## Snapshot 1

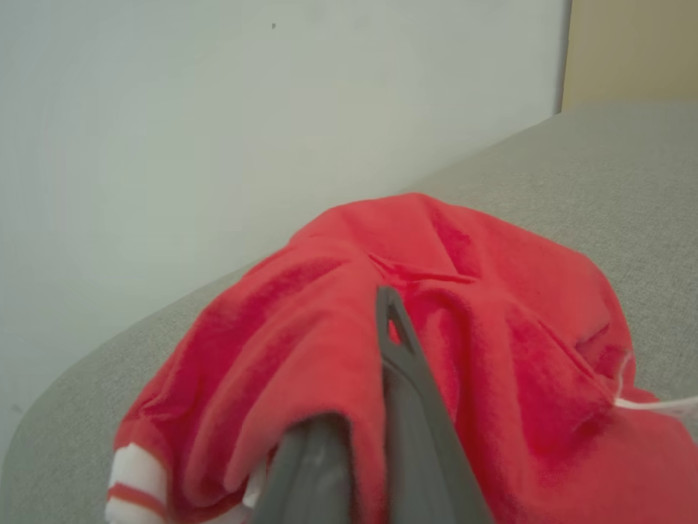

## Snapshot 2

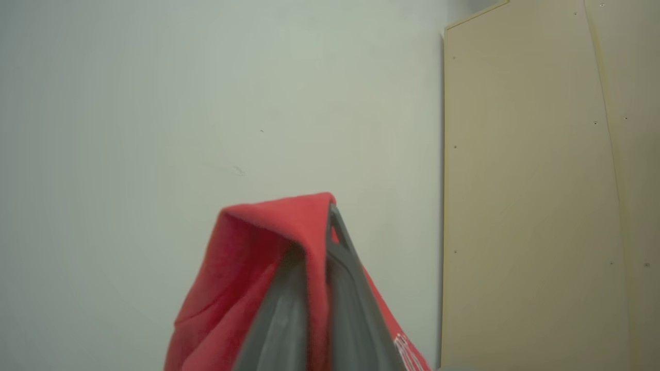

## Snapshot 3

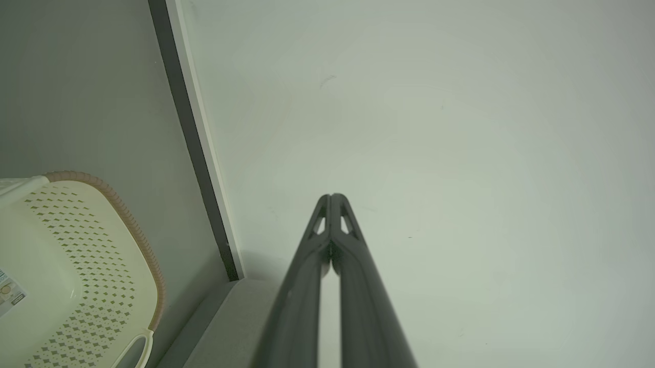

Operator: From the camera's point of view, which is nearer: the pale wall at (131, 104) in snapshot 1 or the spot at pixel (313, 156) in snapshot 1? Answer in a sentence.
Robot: The pale wall at (131, 104) in snapshot 1 is in front.
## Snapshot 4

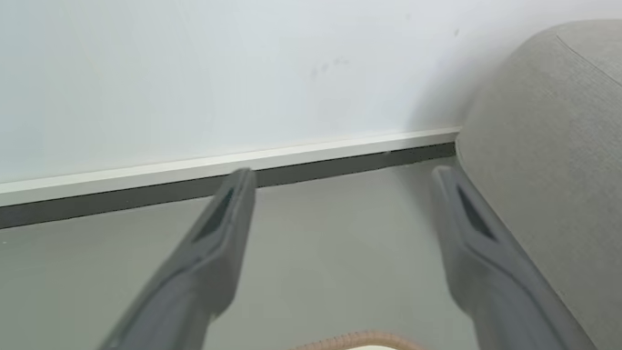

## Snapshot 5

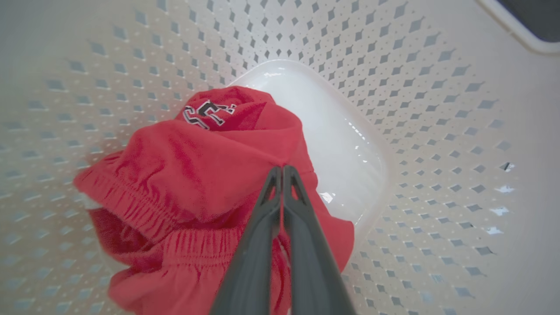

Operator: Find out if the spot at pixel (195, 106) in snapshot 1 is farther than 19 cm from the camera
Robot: Yes
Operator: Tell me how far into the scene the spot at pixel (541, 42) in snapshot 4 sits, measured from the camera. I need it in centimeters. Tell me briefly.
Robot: Somewhere near 51.2 cm.
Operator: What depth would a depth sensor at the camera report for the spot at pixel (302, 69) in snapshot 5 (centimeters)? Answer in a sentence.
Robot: The spot at pixel (302, 69) in snapshot 5 sits about 17.9 cm away.
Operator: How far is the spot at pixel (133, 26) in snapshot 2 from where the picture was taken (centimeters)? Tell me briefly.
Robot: Somewhere near 36.2 cm.
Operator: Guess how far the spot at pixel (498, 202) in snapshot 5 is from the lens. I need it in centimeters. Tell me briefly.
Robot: 11.0 cm or so.
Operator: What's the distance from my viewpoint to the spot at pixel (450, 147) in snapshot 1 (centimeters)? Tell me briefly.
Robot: Close to 63.9 cm.
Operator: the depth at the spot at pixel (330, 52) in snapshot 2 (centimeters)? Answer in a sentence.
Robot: That's 59.5 cm.
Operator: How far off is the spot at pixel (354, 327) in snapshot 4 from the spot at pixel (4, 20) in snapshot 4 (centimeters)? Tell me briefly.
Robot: Close to 47.4 cm.
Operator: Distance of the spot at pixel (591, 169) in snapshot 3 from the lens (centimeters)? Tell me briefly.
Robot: Around 32.2 cm.
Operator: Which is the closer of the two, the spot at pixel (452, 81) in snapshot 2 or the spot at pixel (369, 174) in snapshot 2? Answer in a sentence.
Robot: The spot at pixel (369, 174) in snapshot 2 is in front.
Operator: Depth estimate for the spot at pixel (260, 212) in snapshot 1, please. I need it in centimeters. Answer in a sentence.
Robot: It's roughly 49.4 cm from the lens.
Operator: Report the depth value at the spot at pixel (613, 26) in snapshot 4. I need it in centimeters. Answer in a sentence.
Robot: It's 50.7 cm away.
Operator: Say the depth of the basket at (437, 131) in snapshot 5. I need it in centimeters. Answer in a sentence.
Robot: The camera is 13.6 cm from the basket at (437, 131) in snapshot 5.
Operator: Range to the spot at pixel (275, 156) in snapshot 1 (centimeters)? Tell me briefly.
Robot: 48.3 cm.
